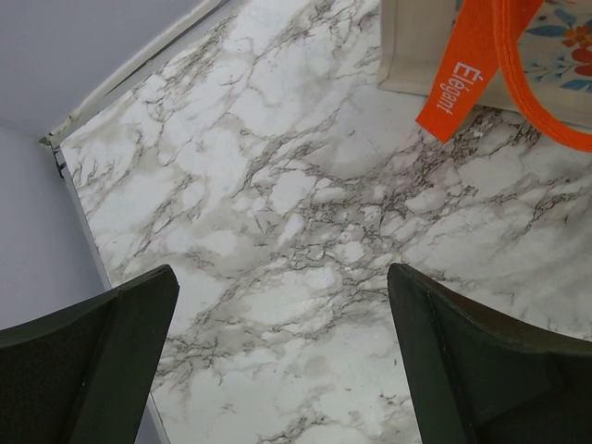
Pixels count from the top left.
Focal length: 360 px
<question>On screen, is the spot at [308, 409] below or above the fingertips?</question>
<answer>Below</answer>
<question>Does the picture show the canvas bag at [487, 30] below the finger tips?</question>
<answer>No</answer>
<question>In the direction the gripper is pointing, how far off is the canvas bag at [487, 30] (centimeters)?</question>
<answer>15.5 centimeters</answer>
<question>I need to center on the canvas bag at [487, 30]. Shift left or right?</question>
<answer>Right</answer>
